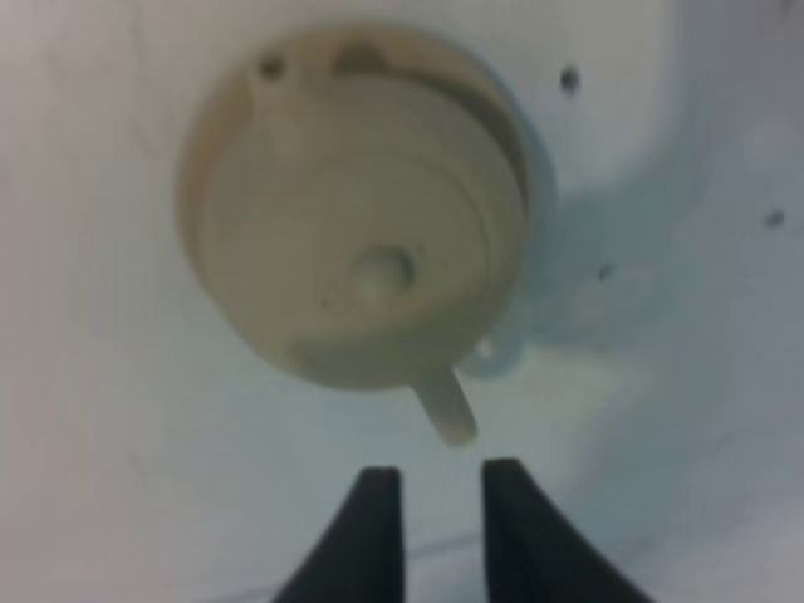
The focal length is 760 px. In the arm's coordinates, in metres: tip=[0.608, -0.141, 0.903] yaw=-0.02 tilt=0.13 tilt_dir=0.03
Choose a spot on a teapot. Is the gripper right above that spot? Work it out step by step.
Teapot: pixel (358, 239)
Spot straight below the gripper: (367, 310)
Gap right in the picture ≈ -0.001 m
Gap up in the picture ≈ 0.018 m
Picture right, in the arm's axes = (cos(yaw), sin(yaw)) = (cos(-0.02), sin(-0.02)) = (1.000, -0.020)
Picture up, in the arm's axes = (-sin(yaw), cos(yaw)) = (0.020, 1.000)
Move = gap right × picture right + gap up × picture up = -0.001 × (1.000, -0.020) + 0.018 × (0.020, 1.000) = (-0.001, 0.018) m
Goal = tip + move = (0.608, -0.141) + (-0.001, 0.018) = (0.607, -0.123) m
Length of the move = √((-0.001)² + 0.018²) = 0.018 m
Lined up (within 0.02 m)? 0.018 < 0.02, so yes
